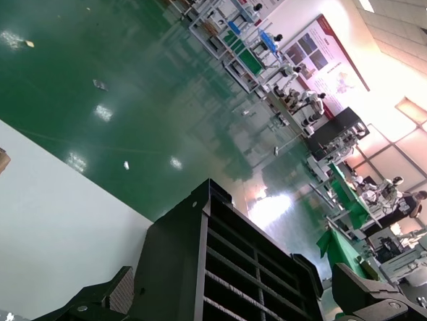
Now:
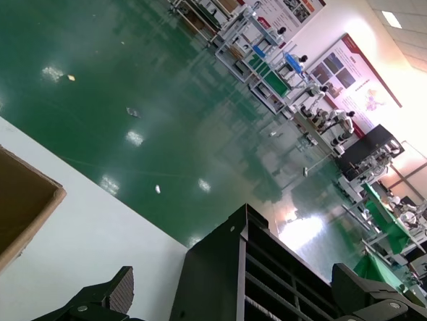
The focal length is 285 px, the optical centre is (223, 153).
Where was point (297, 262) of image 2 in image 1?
[261, 235]
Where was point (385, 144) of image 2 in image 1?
[352, 126]
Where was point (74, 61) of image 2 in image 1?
[34, 27]
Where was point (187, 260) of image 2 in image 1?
[148, 235]
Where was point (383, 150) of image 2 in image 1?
[350, 132]
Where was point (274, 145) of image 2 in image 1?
[247, 124]
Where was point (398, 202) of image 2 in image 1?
[361, 181]
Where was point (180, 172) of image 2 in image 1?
[150, 148]
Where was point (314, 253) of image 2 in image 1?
[281, 229]
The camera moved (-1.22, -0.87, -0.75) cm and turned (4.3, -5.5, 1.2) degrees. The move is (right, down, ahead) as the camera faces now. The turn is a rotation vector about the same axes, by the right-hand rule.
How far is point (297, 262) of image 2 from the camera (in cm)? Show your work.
In image 1: (261, 235)
Lens distortion: small
Corrected for the turn = (261, 235) rotated by (-4.3, 5.5, -1.2) degrees = (293, 259)
Disparity in x = 293 - 297 = -4 px, too small to triangulate
Estimated depth ≈ 51.9 cm
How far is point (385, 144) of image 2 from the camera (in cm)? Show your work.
In image 1: (352, 126)
Lens distortion: small
Corrected for the turn = (352, 126) rotated by (-4.3, 5.5, -1.2) degrees = (385, 144)
Disparity in x = 385 - 385 = 0 px, too small to triangulate
Estimated depth ≈ 729.6 cm
